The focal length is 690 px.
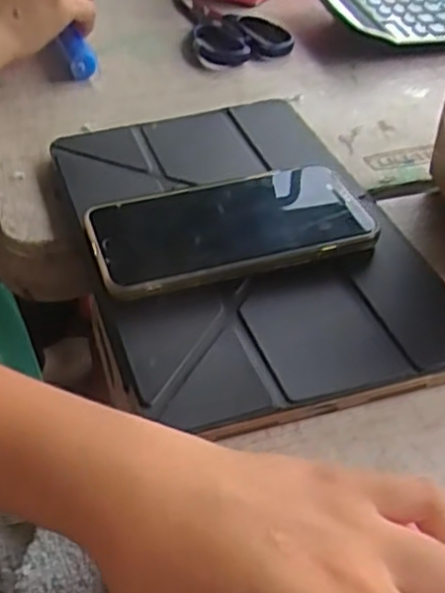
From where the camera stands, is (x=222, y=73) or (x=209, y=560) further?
(x=222, y=73)

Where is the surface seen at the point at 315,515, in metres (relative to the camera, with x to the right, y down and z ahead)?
(0.030, 0.070, 0.224)

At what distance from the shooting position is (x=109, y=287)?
14.56 inches

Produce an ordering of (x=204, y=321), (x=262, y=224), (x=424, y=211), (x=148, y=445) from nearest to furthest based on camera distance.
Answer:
(x=148, y=445) < (x=204, y=321) < (x=262, y=224) < (x=424, y=211)

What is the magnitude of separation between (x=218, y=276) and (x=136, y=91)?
25.6 cm

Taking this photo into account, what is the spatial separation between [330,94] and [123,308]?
0.31 metres

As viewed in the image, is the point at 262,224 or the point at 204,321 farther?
the point at 262,224

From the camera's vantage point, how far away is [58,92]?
56.6 cm

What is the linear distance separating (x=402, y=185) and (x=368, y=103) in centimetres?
11.1

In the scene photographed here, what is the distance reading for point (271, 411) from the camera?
0.32 meters

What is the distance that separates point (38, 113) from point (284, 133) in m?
0.19

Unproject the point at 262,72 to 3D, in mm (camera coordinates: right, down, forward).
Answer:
(32, -187, 594)

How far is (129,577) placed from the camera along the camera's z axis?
0.21 meters

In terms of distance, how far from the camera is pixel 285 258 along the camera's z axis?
0.39 m

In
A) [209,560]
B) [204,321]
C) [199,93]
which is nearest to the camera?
[209,560]

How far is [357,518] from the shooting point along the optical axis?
227 millimetres

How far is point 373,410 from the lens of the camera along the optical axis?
34.0 centimetres

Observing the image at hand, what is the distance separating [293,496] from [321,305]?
0.16 m

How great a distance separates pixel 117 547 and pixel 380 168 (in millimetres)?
365

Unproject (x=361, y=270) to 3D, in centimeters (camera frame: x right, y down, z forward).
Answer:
(7.6, -1.4, 39.4)

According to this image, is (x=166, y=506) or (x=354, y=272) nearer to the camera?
(x=166, y=506)

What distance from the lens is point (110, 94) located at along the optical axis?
22.35 inches

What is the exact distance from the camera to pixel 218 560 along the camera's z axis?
20.9cm
